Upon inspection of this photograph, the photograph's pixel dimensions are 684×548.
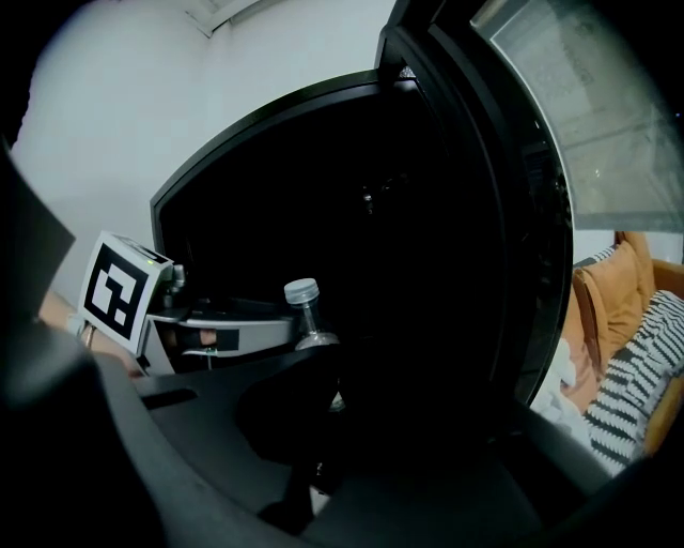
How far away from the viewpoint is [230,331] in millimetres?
99

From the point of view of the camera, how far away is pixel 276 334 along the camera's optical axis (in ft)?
0.417

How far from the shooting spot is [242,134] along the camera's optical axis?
11.4 cm

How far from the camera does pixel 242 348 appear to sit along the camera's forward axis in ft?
0.346

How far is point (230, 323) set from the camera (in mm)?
100

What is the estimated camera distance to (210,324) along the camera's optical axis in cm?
9.1

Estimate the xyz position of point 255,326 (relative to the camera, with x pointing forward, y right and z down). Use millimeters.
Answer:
(112, -66, 44)

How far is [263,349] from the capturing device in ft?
0.396

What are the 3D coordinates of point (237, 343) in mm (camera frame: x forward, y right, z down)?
(102, -78, 54)

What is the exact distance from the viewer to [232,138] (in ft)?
0.380

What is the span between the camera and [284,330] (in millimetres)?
133
